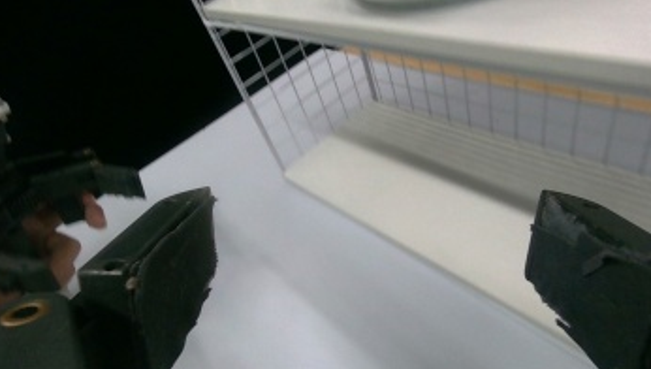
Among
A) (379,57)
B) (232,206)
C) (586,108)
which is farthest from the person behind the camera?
(379,57)

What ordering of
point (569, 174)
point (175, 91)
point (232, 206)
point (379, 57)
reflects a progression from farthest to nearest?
point (175, 91) > point (379, 57) > point (232, 206) > point (569, 174)

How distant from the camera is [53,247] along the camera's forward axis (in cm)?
34.2

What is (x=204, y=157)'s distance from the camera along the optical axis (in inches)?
22.26

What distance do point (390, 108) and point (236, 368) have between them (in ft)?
1.06

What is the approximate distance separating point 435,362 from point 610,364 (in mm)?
220

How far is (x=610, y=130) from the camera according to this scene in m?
0.36

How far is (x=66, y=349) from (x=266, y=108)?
577mm

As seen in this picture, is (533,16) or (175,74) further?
(175,74)

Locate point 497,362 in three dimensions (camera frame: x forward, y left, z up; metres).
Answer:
(0.260, -0.112, -0.115)

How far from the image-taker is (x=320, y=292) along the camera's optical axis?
13.47 inches

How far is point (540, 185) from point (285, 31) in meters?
0.24

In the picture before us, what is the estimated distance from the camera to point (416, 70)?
1.817ft

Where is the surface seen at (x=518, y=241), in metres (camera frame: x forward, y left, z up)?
(0.304, -0.145, -0.043)

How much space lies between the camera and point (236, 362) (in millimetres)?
319

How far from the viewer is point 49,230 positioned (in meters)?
0.34

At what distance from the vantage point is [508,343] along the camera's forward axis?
266 millimetres

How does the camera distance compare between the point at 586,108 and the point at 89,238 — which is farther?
the point at 89,238

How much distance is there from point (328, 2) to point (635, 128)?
0.971 ft

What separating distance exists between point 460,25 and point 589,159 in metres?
0.24

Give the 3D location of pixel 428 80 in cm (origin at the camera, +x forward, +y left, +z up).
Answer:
(52.1, -13.1, 13.3)

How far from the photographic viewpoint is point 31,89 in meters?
0.83

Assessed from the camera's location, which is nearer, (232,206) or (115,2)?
(232,206)
